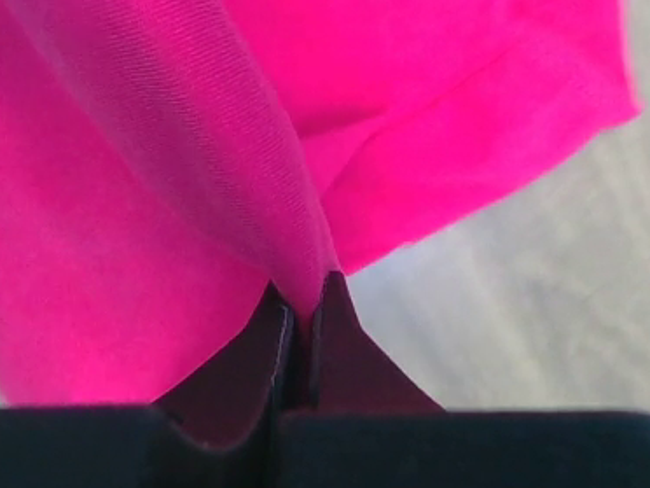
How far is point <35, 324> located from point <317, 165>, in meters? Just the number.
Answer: 0.112
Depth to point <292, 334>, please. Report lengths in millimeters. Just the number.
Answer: 112
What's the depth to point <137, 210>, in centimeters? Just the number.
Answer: 22.2
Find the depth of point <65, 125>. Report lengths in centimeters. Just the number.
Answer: 21.5
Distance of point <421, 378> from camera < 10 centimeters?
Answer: no
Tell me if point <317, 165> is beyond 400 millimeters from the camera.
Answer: no
